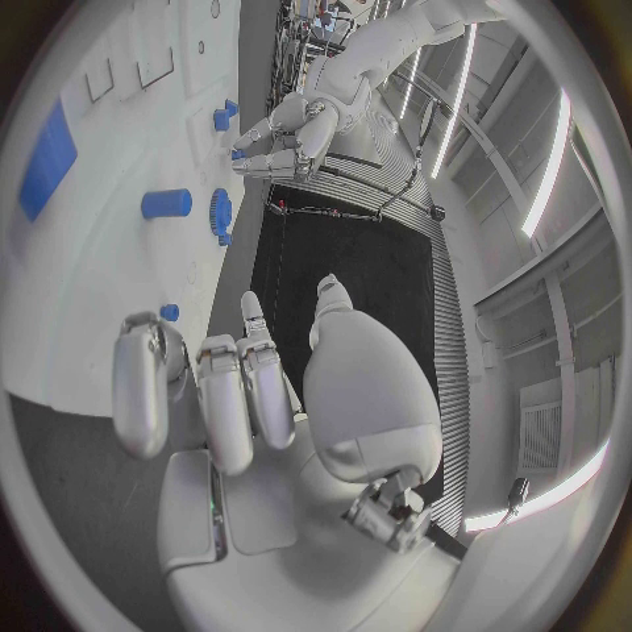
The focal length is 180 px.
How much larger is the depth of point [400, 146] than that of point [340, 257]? around 31.0in
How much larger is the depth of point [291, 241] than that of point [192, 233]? around 37.7in
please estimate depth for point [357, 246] around 48.2in
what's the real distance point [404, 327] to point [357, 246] around 23.0in
